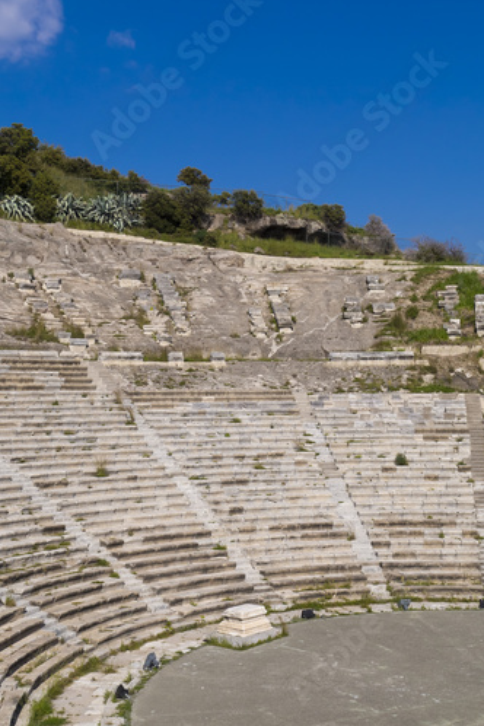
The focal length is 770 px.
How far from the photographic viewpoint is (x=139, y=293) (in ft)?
105

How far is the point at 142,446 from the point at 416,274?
663 inches

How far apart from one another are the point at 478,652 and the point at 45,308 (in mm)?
20812

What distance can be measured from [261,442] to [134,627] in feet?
30.2

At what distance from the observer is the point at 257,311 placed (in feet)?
107

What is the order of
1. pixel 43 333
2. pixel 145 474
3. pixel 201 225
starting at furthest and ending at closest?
1. pixel 201 225
2. pixel 43 333
3. pixel 145 474

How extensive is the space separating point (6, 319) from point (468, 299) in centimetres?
1849

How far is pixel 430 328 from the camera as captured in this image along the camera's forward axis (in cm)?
3107

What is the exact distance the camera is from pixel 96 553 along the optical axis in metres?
17.5

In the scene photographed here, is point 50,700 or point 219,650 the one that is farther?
point 219,650

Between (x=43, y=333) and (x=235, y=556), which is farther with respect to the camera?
(x=43, y=333)

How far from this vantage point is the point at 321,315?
3233 cm

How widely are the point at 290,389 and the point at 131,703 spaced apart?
624 inches

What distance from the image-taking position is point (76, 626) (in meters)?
15.0

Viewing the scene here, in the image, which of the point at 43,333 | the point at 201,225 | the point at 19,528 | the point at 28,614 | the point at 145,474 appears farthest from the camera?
the point at 201,225

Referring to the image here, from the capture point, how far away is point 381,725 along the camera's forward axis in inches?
451

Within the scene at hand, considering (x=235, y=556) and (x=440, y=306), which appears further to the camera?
(x=440, y=306)

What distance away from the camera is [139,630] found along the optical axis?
51.4 feet

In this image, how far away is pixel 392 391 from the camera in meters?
27.2

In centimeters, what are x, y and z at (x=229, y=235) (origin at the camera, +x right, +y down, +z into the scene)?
(-69, -730, 4451)

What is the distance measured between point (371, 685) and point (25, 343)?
18.2 metres

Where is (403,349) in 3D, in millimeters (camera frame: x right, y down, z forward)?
(6277, -533, 30033)

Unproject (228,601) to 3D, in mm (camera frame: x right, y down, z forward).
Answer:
(-304, 5353, 17301)
